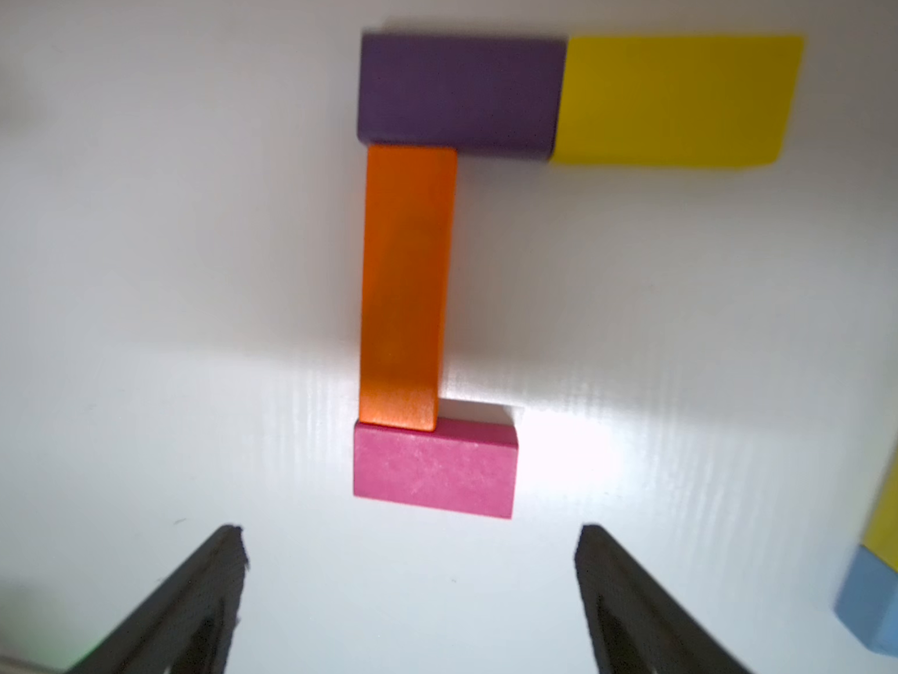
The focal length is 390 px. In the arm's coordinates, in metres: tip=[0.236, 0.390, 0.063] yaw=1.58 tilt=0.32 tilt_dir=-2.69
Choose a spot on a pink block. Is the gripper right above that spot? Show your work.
Pink block: at (448, 469)
Where the gripper would land: (424, 460)
Offset right in the picture ≈ 0.008 m
Offset up in the picture ≈ -0.002 m
Picture right, in the arm's axes = (cos(yaw), sin(yaw)) = (cos(1.58), sin(1.58)) = (-0.009, 1.000)
Picture up, in the arm's axes = (-sin(yaw), cos(yaw)) = (-1.000, -0.009)
Move = offset right × picture right + offset up × picture up = 0.008 × (-0.009, 1.000) + (-0.002) × (-1.000, -0.009) = (0.002, 0.008) m
Target = tip + move = (0.236, 0.390) + (0.002, 0.008) = (0.238, 0.398) m
Distance to move = √(0.002² + 0.008²) = 0.008 m
Lined up (within 0.02 m)? 0.008 < 0.02, so yes
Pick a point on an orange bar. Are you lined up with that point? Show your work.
Orange bar: at (409, 180)
Where the gripper would land: (424, 460)
Offset right in the picture ≈ -0.006 m
Offset up in the picture ≈ 0.089 m
Picture right, in the arm's axes = (cos(yaw), sin(yaw)) = (cos(1.58), sin(1.58)) = (-0.009, 1.000)
Picture up, in the arm's axes = (-sin(yaw), cos(yaw)) = (-1.000, -0.009)
Move = offset right × picture right + offset up × picture up = -0.006 × (-0.009, 1.000) + 0.089 × (-1.000, -0.009) = (-0.089, -0.007) m
Target = tip + move = (0.236, 0.390) + (-0.089, -0.007) = (0.147, 0.383) m
Distance to move = √((-0.089)² + (-0.007)²) = 0.089 m
Lined up (within 0.02 m)? 0.089 ≥ 0.02, so no
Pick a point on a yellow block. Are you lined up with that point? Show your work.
Yellow block: at (664, 100)
Where the gripper would land: (424, 460)
Offset right in the picture ≈ 0.067 m
Offset up in the picture ≈ 0.108 m
Picture right, in the arm's axes = (cos(yaw), sin(yaw)) = (cos(1.58), sin(1.58)) = (-0.009, 1.000)
Picture up, in the arm's axes = (-sin(yaw), cos(yaw)) = (-1.000, -0.009)
Move = offset right × picture right + offset up × picture up = 0.067 × (-0.009, 1.000) + 0.108 × (-1.000, -0.009) = (-0.109, 0.066) m
Target = tip + move = (0.236, 0.390) + (-0.109, 0.066) = (0.127, 0.456) m
Distance to move = √((-0.109)² + 0.066²) = 0.127 m
Lined up (within 0.02 m)? 0.127 ≥ 0.02, so no
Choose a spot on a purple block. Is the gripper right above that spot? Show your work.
Purple block: at (464, 93)
Where the gripper would land: (424, 460)
Offset right in the picture ≈ 0.010 m
Offset up in the picture ≈ 0.112 m
Picture right, in the arm's axes = (cos(yaw), sin(yaw)) = (cos(1.58), sin(1.58)) = (-0.009, 1.000)
Picture up, in the arm's axes = (-sin(yaw), cos(yaw)) = (-1.000, -0.009)
Move = offset right × picture right + offset up × picture up = 0.010 × (-0.009, 1.000) + 0.112 × (-1.000, -0.009) = (-0.112, 0.009) m
Target = tip + move = (0.236, 0.390) + (-0.112, 0.009) = (0.124, 0.399) m
Distance to move = √((-0.112)² + 0.009²) = 0.112 m
Lined up (within 0.02 m)? 0.112 ≥ 0.02, so no
